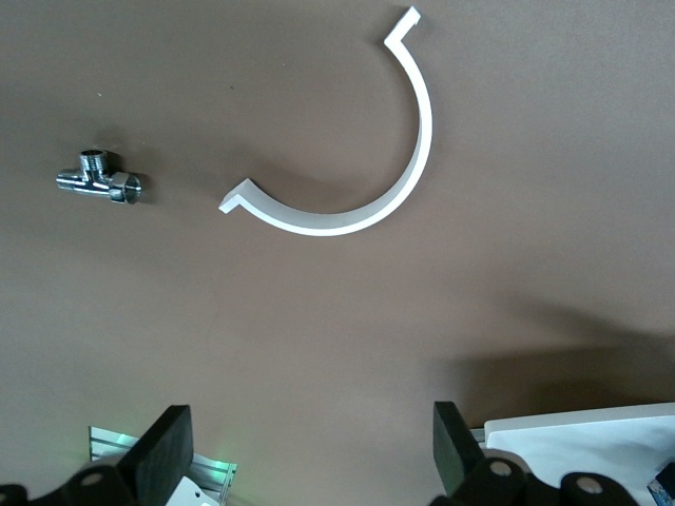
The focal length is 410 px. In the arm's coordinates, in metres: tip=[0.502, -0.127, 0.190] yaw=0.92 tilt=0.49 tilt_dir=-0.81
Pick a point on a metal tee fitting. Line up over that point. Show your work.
Metal tee fitting: pixel (100, 180)
Going straight down, the gripper lands at: (347, 202)
Error right in the image ≈ -0.193 m
Error up in the image ≈ 0.024 m
Image right, in the arm's axes = (cos(yaw), sin(yaw)) = (cos(0.92), sin(0.92)) = (0.606, 0.796)
Image up, in the arm's axes = (-sin(yaw), cos(yaw)) = (-0.796, 0.606)
Move = error right · image right + error up · image up = -0.193 · (0.606, 0.796) + 0.024 · (-0.796, 0.606) = (-0.136, -0.139) m
Target = tip + move = (0.502, -0.127) + (-0.136, -0.139) = (0.366, -0.266) m
Length of the move = √((-0.136)² + (-0.139)²) = 0.194 m
Lined up already (within 0.02 m)? 0.194 ≥ 0.02, so no
